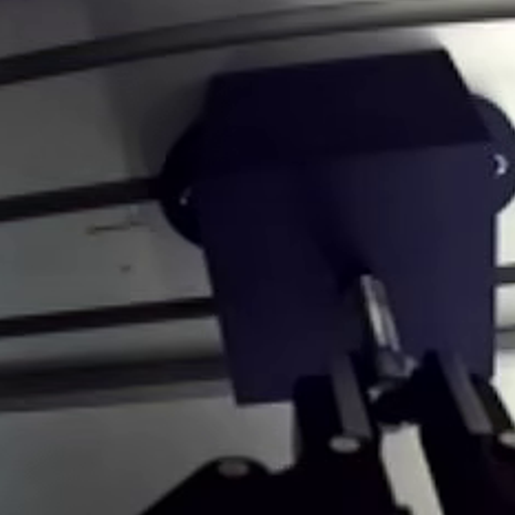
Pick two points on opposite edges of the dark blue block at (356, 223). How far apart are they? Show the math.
Physical size ≈ 7.9 cm
Endpoints: (193, 244), (506, 204)
Size in the image = √((506 − 193)² + (244 − 204)²) = 316 px
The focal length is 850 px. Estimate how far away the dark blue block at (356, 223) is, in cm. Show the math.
Distance from the camera = focal length × physical size / size in the image = 850 × 7.9 / 316 = 21.2 cm
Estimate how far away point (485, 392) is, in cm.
16.0
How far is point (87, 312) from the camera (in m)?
0.321
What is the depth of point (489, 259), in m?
0.211
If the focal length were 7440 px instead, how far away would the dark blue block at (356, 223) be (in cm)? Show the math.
Distance from the camera = focal length × physical size / size in the image = 7440 × 7.9 / 316 = 186.0 cm
